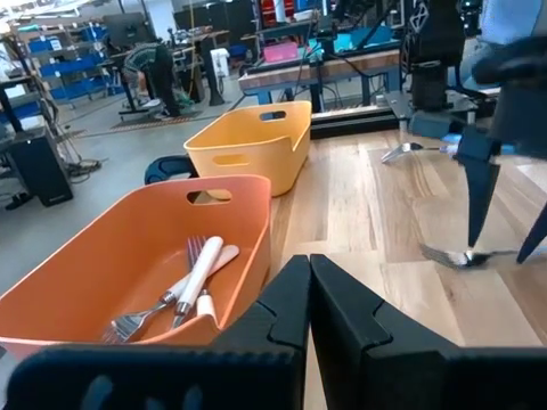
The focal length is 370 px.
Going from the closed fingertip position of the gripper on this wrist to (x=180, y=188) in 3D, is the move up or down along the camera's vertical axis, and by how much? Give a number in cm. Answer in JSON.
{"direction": "up", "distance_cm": 3.6}

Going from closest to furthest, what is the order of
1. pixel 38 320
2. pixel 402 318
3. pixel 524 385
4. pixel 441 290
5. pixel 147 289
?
pixel 524 385, pixel 402 318, pixel 38 320, pixel 441 290, pixel 147 289

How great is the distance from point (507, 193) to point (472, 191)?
133mm

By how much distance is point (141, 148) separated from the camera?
408.2cm

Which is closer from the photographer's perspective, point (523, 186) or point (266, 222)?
point (266, 222)

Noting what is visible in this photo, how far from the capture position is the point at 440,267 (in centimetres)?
30.1

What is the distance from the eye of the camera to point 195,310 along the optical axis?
0.298 meters

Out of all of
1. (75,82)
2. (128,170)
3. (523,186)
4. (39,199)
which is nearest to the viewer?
(523,186)

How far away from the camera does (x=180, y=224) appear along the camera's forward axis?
0.376 m

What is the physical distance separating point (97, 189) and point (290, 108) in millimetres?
3011

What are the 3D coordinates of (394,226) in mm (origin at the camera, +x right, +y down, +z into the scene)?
(122, 21, 368)

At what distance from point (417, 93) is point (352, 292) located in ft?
2.032

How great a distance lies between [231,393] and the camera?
0.115 feet

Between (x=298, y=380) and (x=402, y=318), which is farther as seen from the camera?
(x=402, y=318)

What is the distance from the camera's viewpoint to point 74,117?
5629mm

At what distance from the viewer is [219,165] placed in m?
0.461

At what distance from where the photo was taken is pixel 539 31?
251 mm

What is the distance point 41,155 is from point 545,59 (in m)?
3.414

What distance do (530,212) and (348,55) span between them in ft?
4.851

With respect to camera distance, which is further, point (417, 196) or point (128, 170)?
point (128, 170)

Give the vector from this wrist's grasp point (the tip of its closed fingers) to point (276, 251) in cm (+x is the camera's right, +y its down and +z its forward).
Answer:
(-0.9, 2.6, 25.8)

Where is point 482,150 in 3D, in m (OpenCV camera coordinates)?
(0.157, -0.041, 0.273)

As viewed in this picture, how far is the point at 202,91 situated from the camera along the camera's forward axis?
561.9cm

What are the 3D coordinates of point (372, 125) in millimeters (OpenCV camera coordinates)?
(172, -138, 642)

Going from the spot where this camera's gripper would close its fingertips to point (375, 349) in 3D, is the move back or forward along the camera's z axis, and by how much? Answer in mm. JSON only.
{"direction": "back", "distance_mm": 52}

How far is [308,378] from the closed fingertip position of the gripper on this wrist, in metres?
0.151

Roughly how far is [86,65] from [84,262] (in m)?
6.133
